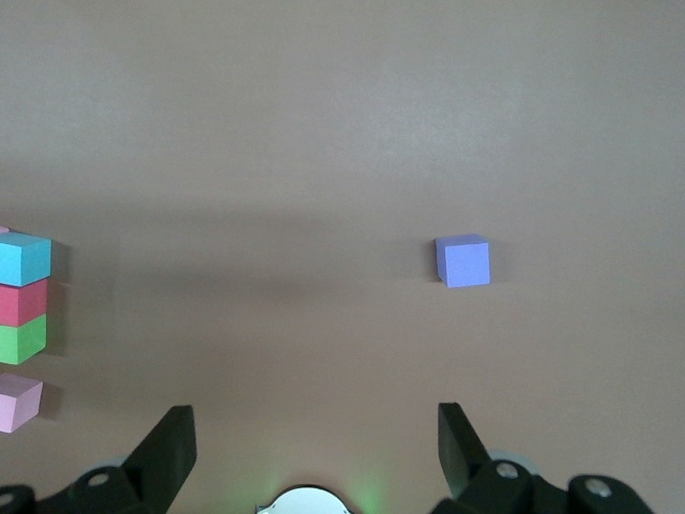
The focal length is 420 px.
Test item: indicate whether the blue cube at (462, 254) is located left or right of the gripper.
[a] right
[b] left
a
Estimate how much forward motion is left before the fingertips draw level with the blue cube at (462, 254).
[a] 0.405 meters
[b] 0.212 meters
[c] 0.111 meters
a
